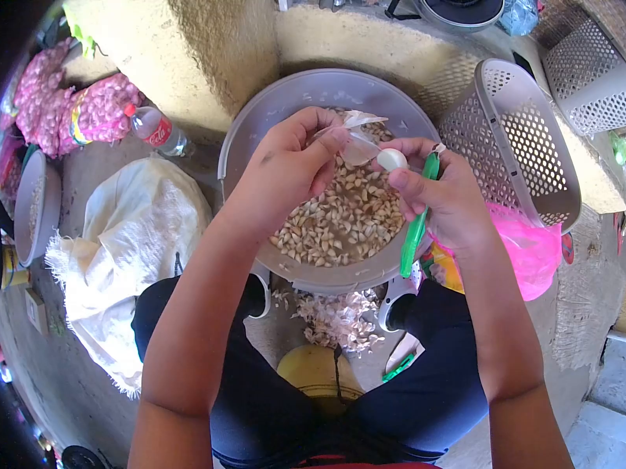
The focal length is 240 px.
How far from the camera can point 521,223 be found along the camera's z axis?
13.42 inches

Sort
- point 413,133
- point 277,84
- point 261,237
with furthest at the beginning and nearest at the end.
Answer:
point 413,133, point 277,84, point 261,237

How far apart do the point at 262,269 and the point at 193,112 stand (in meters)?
0.432

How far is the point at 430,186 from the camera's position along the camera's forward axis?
0.162 metres

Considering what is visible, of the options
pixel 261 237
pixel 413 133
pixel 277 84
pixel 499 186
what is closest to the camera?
pixel 261 237

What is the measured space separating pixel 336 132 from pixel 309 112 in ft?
0.090

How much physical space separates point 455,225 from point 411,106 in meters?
0.509

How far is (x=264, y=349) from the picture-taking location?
0.677 meters

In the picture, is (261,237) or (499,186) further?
(499,186)

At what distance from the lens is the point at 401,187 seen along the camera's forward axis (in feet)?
0.537

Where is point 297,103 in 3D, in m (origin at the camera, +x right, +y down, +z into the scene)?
(-0.054, -0.372, 0.612)

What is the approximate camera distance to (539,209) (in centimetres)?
46.9

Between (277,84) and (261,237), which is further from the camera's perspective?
(277,84)

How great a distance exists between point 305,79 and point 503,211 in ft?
1.924

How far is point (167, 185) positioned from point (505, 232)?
0.692 m

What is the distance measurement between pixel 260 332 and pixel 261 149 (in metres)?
0.631

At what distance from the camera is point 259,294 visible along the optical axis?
60.5 centimetres

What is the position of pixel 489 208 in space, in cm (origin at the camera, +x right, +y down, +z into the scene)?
(41.1, -6.5, 45.4)

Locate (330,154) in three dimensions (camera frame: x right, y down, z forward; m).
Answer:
(0.012, -0.061, 0.177)

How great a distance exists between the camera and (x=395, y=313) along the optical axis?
619 millimetres

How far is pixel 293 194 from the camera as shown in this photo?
16.5cm

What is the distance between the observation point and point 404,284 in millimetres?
625

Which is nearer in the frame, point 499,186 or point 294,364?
point 499,186
